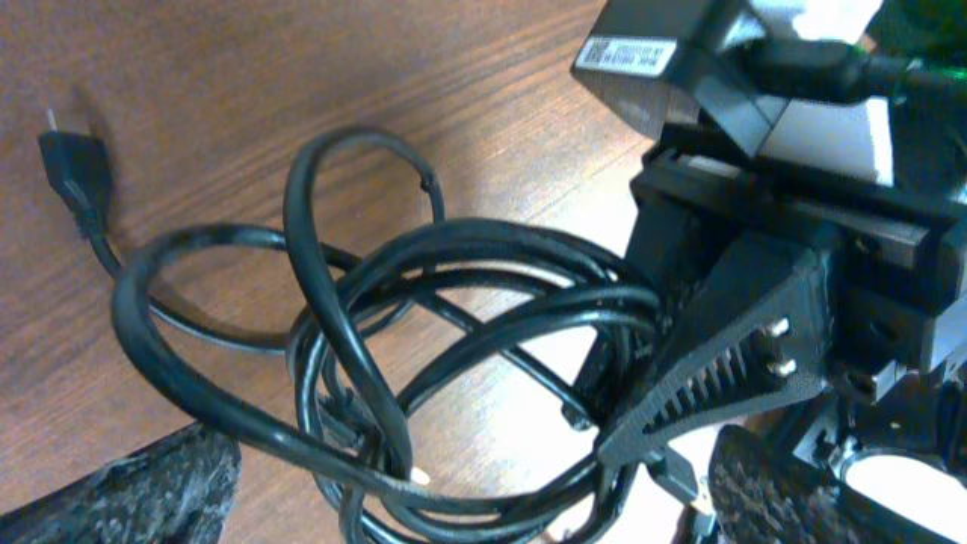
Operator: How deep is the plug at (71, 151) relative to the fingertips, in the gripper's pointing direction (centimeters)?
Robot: 12.3cm.
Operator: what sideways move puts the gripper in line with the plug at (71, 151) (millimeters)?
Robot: 164mm left.
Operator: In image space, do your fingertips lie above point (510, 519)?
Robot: Yes.
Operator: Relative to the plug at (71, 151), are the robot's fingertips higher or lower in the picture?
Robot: Lower.
